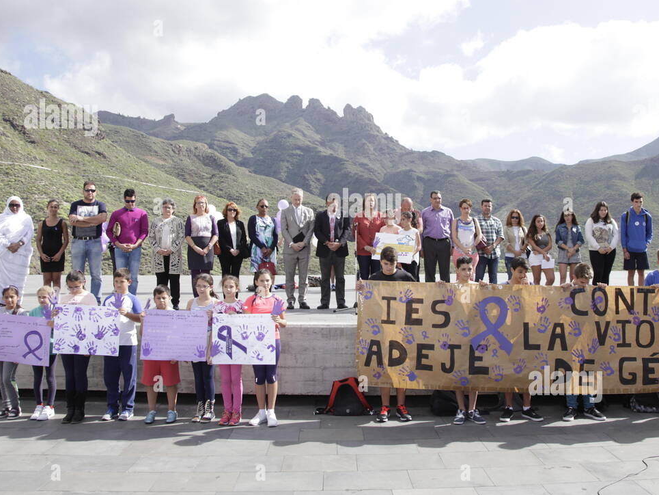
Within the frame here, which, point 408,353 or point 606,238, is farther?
point 606,238

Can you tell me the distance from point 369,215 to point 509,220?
102 inches

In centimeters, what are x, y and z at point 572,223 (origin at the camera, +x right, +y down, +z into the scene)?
(416, -41, 911)

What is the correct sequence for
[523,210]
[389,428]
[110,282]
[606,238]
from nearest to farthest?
1. [389,428]
2. [606,238]
3. [110,282]
4. [523,210]

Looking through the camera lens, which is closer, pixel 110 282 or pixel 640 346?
pixel 640 346

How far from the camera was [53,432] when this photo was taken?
586 centimetres

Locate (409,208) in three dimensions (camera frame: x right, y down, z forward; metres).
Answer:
(1.27, -0.61, 8.62)

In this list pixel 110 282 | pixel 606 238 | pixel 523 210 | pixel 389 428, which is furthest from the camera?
pixel 523 210

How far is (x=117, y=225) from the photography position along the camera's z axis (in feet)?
28.1

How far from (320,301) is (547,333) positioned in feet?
15.0

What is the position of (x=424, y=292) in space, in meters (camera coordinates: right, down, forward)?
(1.11, 0.53, 6.35)

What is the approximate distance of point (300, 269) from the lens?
9708 mm

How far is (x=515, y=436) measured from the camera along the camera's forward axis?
5489mm

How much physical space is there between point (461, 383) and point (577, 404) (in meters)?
1.38

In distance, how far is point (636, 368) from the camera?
620 cm

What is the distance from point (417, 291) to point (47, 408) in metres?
4.34

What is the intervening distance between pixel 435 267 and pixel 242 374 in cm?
398

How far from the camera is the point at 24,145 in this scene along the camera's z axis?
4643cm

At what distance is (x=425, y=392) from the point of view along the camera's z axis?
685 centimetres

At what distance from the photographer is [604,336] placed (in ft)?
20.5

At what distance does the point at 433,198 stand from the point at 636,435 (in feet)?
15.6

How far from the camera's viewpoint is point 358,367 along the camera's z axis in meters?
6.39

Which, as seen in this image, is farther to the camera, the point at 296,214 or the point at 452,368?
the point at 296,214
